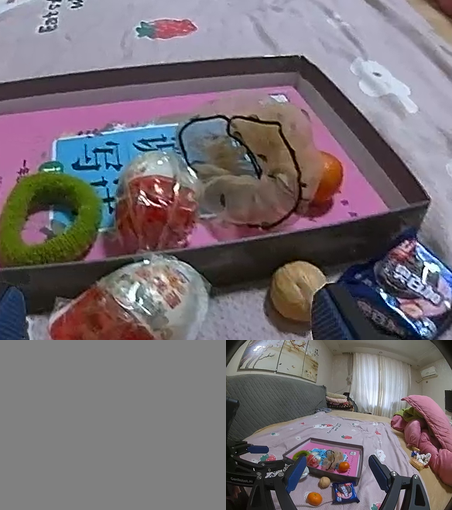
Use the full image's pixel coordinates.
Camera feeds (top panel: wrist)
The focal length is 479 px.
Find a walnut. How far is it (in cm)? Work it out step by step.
Location: (298, 291)
Endpoints: (282, 318), (307, 262)
Apparent size = sqrt((307 - 282)**2 + (318 - 262)**2) = 61 px
Physical size ~ 3.4 cm
Depth = focal length * physical size / apparent size = 479 * 3.4 / 61 = 26.7 cm
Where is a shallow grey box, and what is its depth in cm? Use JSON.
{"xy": [367, 132], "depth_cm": 35.0}
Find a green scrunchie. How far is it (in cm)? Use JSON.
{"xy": [47, 217], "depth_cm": 31.3}
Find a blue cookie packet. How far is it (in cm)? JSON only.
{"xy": [410, 291], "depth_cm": 24.2}
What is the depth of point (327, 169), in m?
0.304
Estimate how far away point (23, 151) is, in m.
0.378
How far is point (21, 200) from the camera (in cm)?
29.6
